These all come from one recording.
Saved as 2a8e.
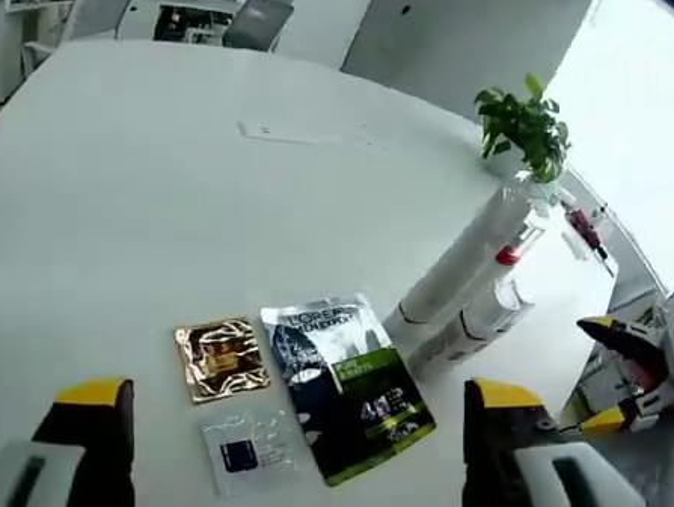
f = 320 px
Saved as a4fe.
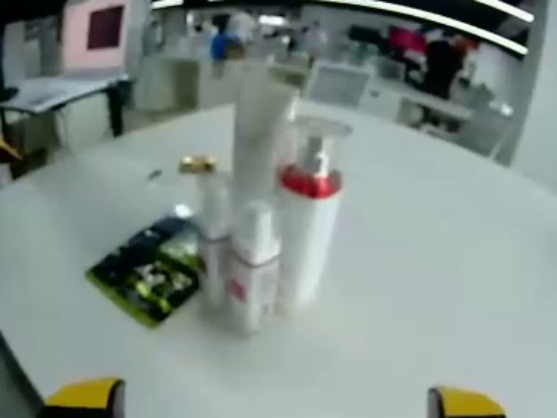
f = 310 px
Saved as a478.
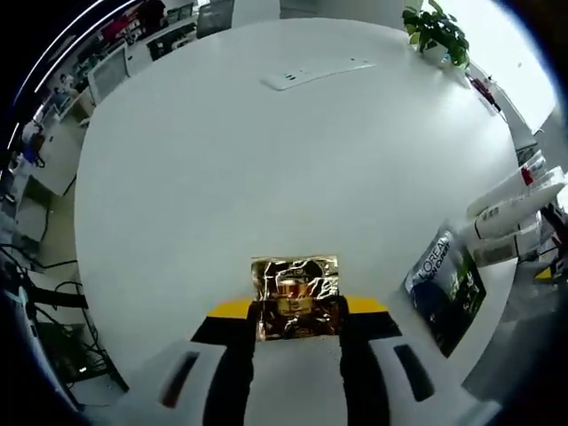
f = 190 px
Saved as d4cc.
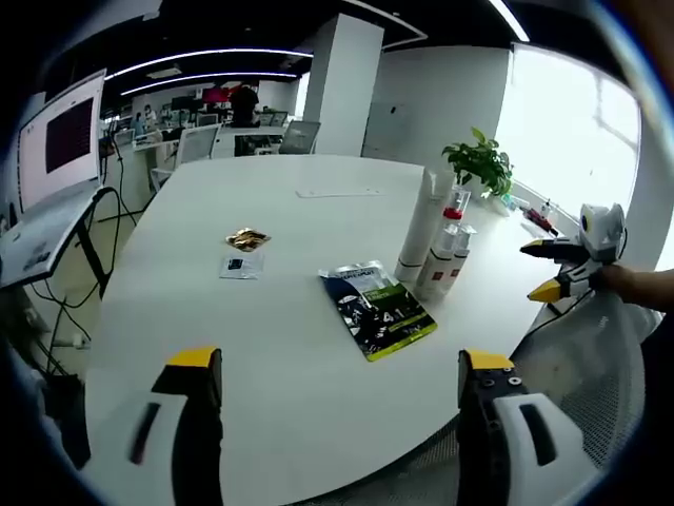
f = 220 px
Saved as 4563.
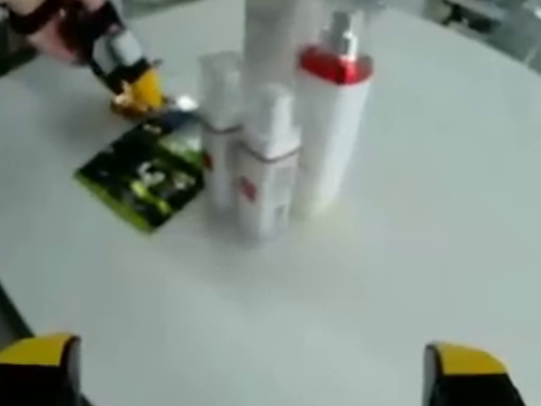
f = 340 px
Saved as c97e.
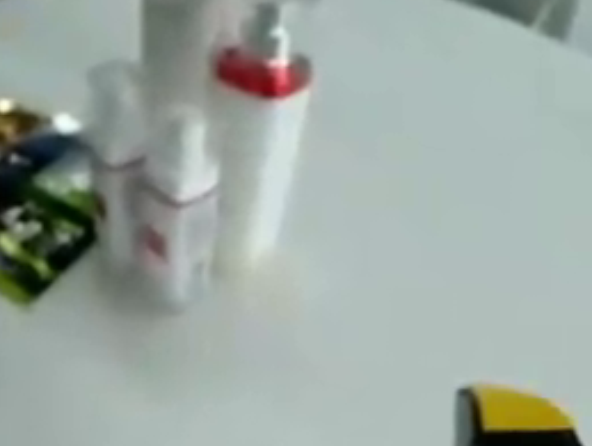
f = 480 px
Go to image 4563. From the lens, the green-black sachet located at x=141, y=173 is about 28.1 cm away.
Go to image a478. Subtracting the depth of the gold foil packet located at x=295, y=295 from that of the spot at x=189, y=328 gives 2.9 cm.
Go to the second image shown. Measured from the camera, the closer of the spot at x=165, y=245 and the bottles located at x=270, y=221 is the bottles located at x=270, y=221.
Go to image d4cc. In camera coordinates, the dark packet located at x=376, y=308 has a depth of 29.1 cm.
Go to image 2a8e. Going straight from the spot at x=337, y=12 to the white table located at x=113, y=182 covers 287.7 cm.
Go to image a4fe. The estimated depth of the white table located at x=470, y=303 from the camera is 30.2 cm.
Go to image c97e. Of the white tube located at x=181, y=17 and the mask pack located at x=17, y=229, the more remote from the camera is the mask pack.
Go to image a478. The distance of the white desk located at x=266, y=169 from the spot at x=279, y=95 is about 14.0 cm.
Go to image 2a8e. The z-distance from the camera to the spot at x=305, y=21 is 222.3 cm.
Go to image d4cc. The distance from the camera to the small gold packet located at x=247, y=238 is 38.7 cm.
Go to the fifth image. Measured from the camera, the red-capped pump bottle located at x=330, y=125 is 20.1 cm away.
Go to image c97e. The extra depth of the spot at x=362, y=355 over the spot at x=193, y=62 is 4.3 cm.
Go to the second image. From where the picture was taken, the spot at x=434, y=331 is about 26.4 cm away.
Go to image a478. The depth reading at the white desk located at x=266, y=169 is 19.7 cm.
